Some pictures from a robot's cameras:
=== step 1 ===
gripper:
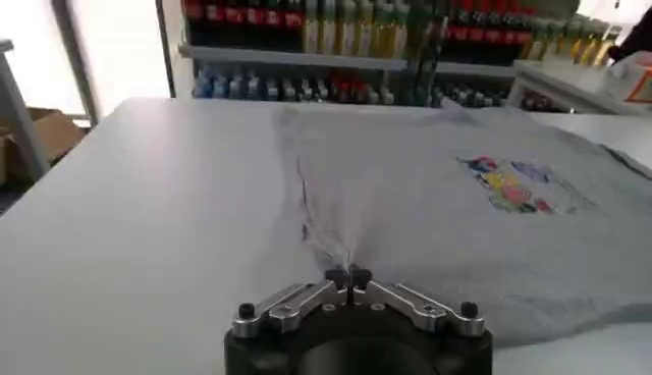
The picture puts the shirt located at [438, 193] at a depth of 41.4 cm.
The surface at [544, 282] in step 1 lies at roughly 30.0 cm from the camera.
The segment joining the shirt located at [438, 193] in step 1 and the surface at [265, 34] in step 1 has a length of 111.6 cm.
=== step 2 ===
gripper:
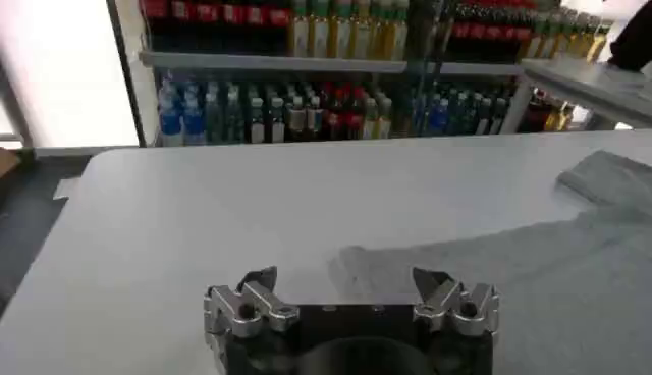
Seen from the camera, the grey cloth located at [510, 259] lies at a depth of 30.8 cm.
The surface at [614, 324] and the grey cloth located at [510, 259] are 8.4 cm apart.
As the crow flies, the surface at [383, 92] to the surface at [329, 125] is 31.2 cm.
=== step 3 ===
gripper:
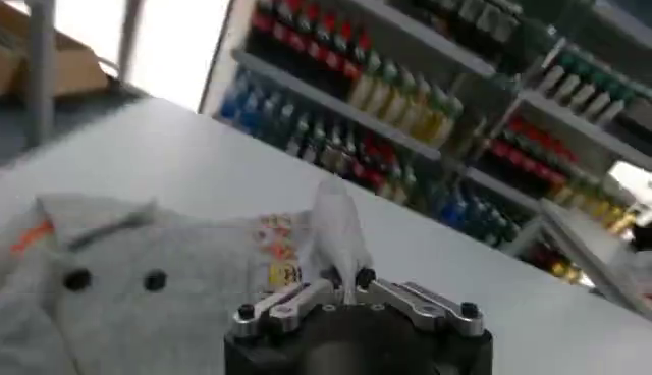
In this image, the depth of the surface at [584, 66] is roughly 123.4 cm.
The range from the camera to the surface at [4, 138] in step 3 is 129.1 cm.
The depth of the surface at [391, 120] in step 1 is 59.8 cm.
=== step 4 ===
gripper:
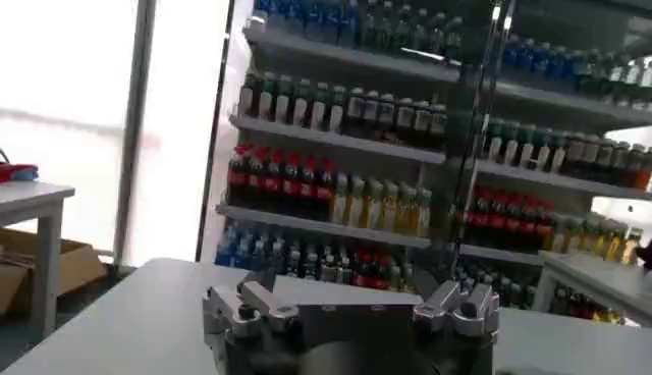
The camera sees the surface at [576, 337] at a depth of 57.4 cm.
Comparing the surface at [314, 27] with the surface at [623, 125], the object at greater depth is the surface at [623, 125].
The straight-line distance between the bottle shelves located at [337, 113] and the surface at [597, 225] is 125.6 cm.
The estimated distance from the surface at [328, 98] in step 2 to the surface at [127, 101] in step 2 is 106.3 cm.
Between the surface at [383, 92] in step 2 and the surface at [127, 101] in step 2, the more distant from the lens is the surface at [127, 101] in step 2.
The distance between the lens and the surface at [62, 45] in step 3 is 175.0 cm.
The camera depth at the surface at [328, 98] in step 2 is 124.8 cm.
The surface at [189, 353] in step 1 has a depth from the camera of 22.5 cm.
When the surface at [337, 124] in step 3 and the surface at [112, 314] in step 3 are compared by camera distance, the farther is the surface at [337, 124] in step 3.
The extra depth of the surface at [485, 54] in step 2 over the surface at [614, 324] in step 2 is 108.7 cm.
